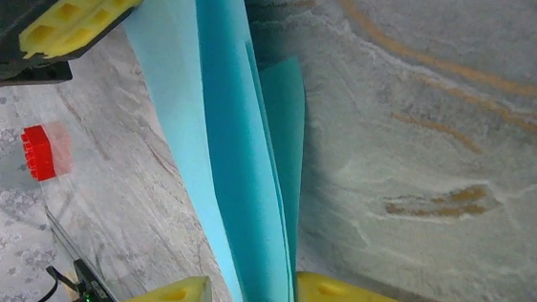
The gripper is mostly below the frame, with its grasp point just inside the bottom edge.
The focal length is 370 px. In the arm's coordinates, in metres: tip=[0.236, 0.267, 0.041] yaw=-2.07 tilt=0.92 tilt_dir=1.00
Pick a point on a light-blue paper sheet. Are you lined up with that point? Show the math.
Light-blue paper sheet: at (231, 118)
Where the gripper would land if lowered straight down: (265, 284)
Offset right in the image ≈ -0.022 m
Offset up in the image ≈ 0.038 m
Image right, in the arm's axes = (cos(yaw), sin(yaw)) = (cos(-2.07), sin(-2.07)) = (-0.479, -0.878)
Image up, in the arm's axes = (-sin(yaw), cos(yaw)) = (0.878, -0.479)
Move = offset right · image right + offset up · image up = -0.022 · (-0.479, -0.878) + 0.038 · (0.878, -0.479) = (0.044, 0.001) m
New position = tip + move = (0.236, 0.267) + (0.044, 0.001) = (0.280, 0.268) m
Distance to move = √(0.044² + 0.001²) = 0.044 m
Lined up (within 0.02 m)? 0.044 ≥ 0.02, so no
